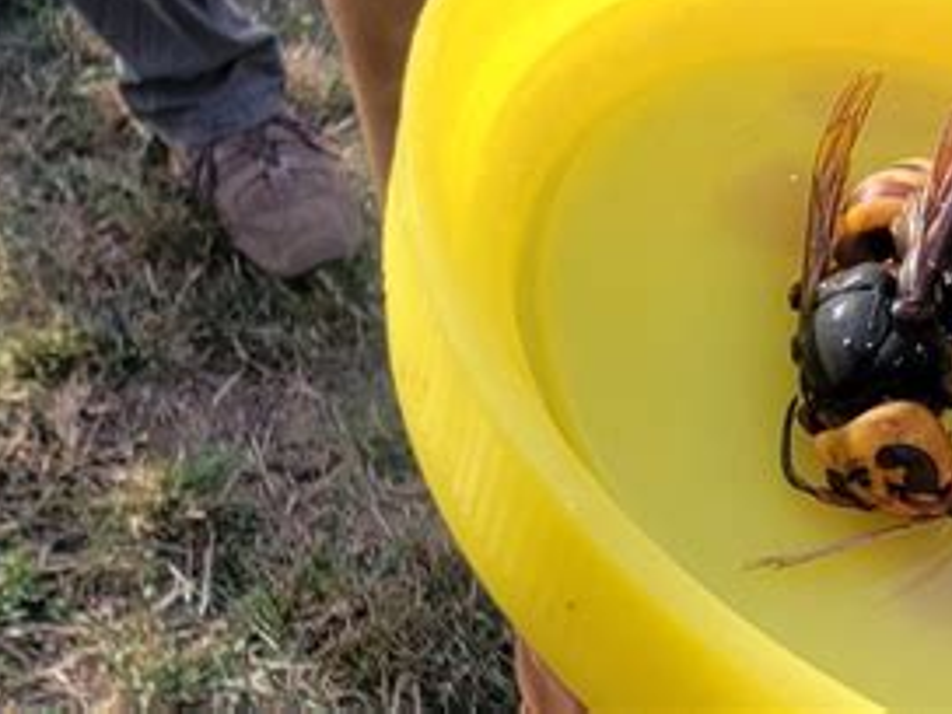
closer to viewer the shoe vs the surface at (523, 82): The surface at (523, 82).
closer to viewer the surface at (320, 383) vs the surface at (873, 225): The surface at (873, 225).
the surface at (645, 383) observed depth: 192 cm.
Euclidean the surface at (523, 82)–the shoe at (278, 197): 138 cm.
